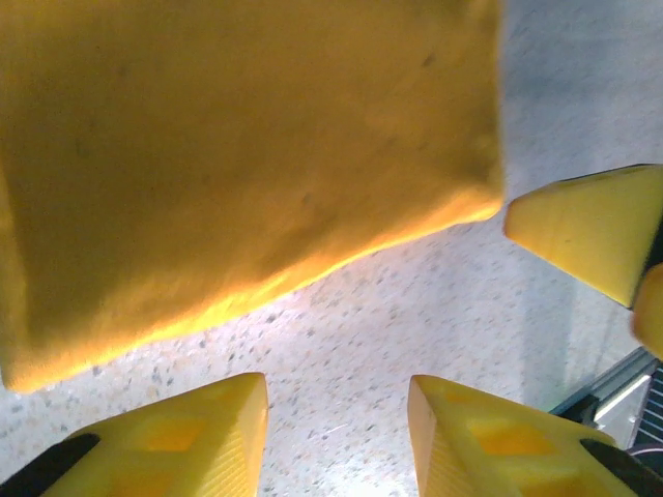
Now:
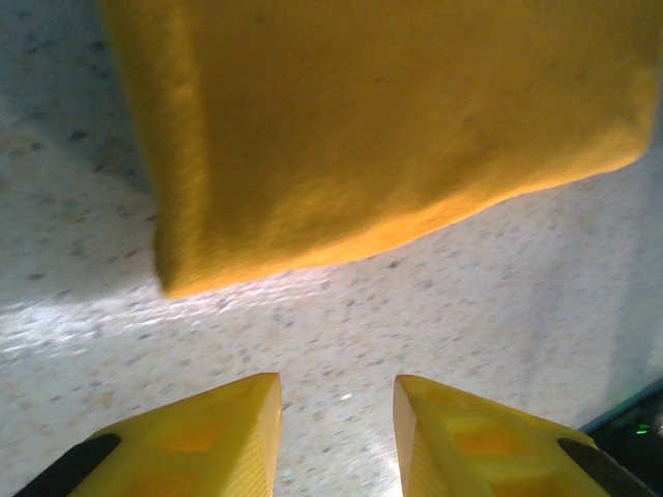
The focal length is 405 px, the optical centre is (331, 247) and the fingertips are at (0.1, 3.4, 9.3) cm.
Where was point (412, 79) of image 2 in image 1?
[243, 173]
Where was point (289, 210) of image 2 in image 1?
[120, 300]
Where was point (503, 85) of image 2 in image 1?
[340, 165]
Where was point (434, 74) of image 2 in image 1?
[266, 165]
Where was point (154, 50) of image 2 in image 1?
out of view
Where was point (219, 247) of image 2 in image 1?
[49, 339]
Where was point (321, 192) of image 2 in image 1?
[152, 279]
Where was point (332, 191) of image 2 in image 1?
[163, 277]
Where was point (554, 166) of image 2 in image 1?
[402, 227]
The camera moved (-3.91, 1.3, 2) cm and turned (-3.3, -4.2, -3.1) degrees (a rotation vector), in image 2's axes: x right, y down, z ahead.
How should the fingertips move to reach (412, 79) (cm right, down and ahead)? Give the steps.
Same point in image 1: (243, 173)
Lens distortion: small
Without the rotation = (243, 173) rotated by (3.3, 4.2, 3.1) degrees = (277, 146)
Shift in x = 277 - 412 = -135 px
Pixels from centre = 277 - 331 = -54 px
Depth = (focal length · move right - pixels from centre · move ahead) / shift = (405 · (-3.91) - (-54) · 2) / (-135) = (-1583.55 - (-108)) / (-135) = -1475.55 / (-135) = 10.9 cm
Right of the camera = (x - centre x) · depth / focal length = (412 - 331) · 10.9 / 405 = 2.2 cm
Down from the camera = (y - centre y) · depth / focal length = (79 - 247) · 10.9 / 405 = -4.5 cm
Offset = (right, down, depth) - fingertips = (2.2, -4.5, 10.9) - (0.1, 3.4, 9.3) = (2.1, -7.9, 1.6) cm
Between the fingers? no
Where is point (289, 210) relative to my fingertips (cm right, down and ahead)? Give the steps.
Same point in image 1: (120, 300)
Lens distortion: small
Without the rotation = (120, 300) rotated by (3.3, 4.2, 3.1) degrees = (156, 265)
Shift in x = 156 - 289 = -133 px
Pixels from centre = 156 - 331 = -175 px
Depth = (focal length · move right - pixels from centre · move ahead) / shift = (405 · (-3.91) - (-175) · 2) / (-133) = (-1583.55 - (-350)) / (-133) = -1233.55 / (-133) = 9.3 cm
Right of the camera = (x - centre x) · depth / focal length = (289 - 331) · 9.3 / 405 = -1.0 cm
Down from the camera = (y - centre y) · depth / focal length = (210 - 247) · 9.3 / 405 = -0.8 cm
Offset = (right, down, depth) - fingertips = (-1.0, -0.8, 9.3) - (0.1, 3.4, 9.3) = (-1.1, -4.2, 0.0) cm
Between the fingers? no
